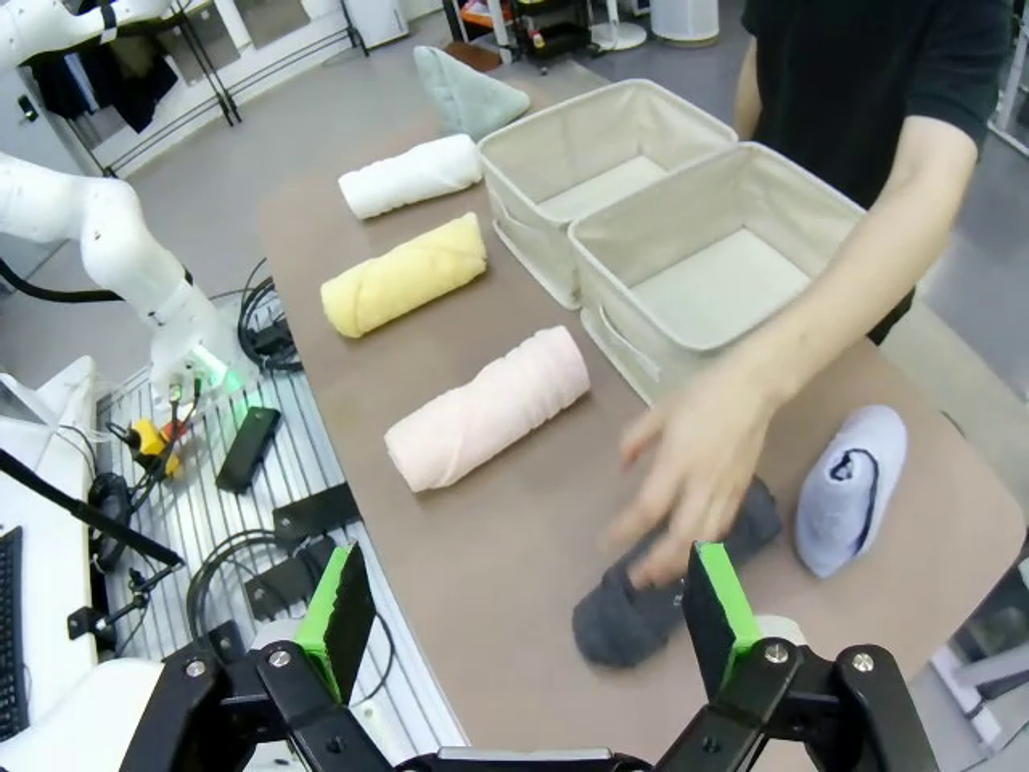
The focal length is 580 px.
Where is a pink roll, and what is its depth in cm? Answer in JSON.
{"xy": [455, 433], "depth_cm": 56.4}
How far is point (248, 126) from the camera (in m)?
3.31
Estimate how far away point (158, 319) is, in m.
0.83
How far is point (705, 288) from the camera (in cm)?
68.2
